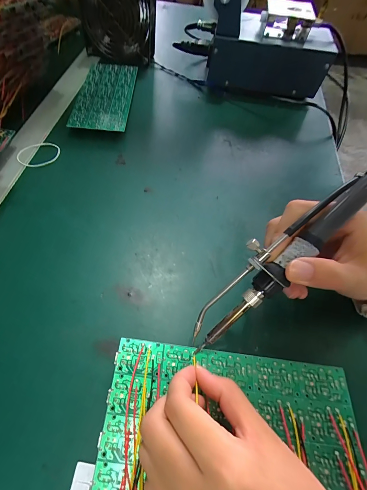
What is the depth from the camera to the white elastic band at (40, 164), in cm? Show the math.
Opposite edges: (16, 160), (60, 150)
Real size across the view ≈ 5.7 cm
Apparent size = sqrt((60 - 16)^2 + (160 - 150)^2) = 45 px
Focal length ≈ 250 px
Depth = focal length * real size / apparent size = 250 * 5.7 / 45 = 31.7 cm
